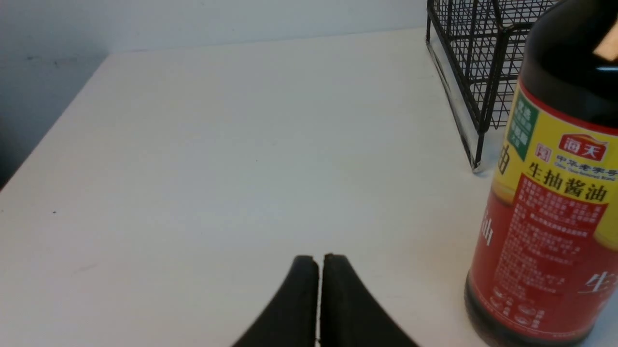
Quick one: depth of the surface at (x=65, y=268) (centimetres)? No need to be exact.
Around 31 cm.
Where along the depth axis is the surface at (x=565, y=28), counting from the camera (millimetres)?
I'd say 150 mm.
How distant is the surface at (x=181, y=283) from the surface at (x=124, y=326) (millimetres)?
About 42 mm, straight-line.
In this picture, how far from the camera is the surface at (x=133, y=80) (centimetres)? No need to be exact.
53 cm, roughly.
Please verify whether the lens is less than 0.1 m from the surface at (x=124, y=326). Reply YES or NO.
NO
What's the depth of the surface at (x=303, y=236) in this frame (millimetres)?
The camera is 320 mm from the surface at (x=303, y=236).
